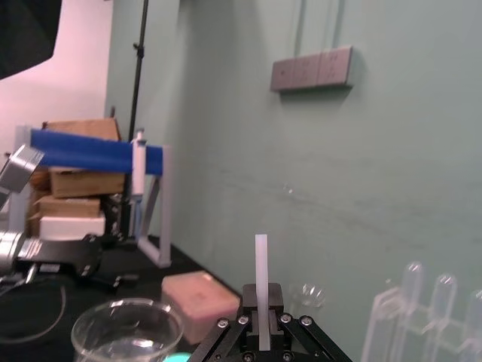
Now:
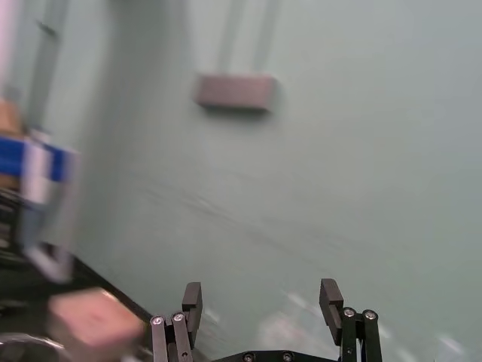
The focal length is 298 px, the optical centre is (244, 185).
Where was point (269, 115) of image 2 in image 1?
[351, 88]
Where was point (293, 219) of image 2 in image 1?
[388, 197]
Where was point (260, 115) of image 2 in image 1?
[342, 90]
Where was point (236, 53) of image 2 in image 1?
[308, 31]
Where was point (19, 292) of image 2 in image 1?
[134, 275]
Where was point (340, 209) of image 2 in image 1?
[445, 181]
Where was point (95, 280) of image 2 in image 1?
[193, 266]
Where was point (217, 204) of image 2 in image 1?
[301, 189]
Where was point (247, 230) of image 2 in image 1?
[336, 213]
